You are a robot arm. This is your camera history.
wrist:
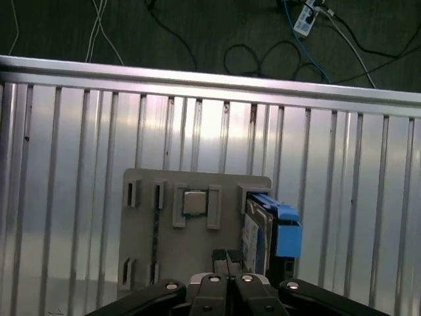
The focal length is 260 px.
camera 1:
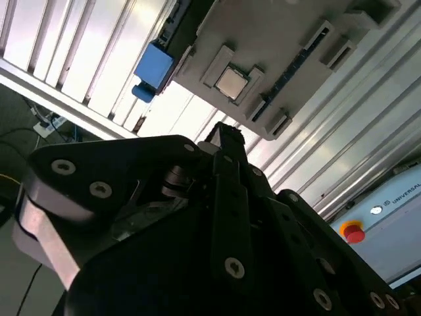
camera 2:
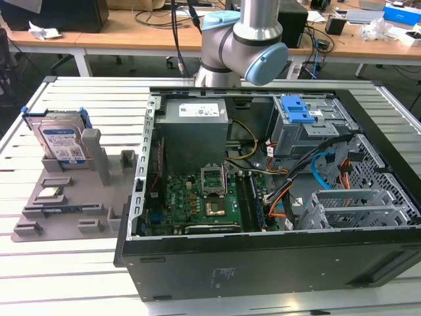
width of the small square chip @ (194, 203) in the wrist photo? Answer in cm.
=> 3.1 centimeters
